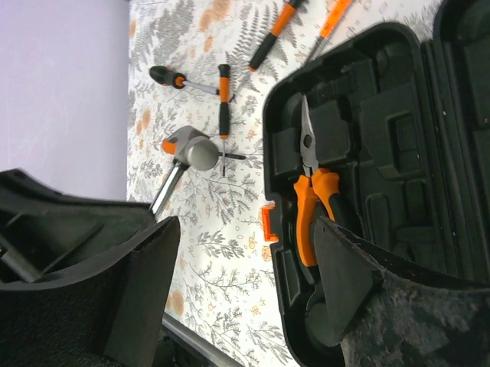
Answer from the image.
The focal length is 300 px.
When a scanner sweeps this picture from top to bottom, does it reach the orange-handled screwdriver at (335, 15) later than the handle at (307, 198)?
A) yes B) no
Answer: B) no
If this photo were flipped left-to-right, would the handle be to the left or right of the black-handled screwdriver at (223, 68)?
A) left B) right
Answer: A) left
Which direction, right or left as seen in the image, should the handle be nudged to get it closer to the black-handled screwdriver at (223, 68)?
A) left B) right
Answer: A) left
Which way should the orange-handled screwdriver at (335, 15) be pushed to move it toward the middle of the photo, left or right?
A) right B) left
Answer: B) left
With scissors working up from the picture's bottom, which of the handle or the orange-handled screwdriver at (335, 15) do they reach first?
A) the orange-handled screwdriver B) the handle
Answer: B) the handle
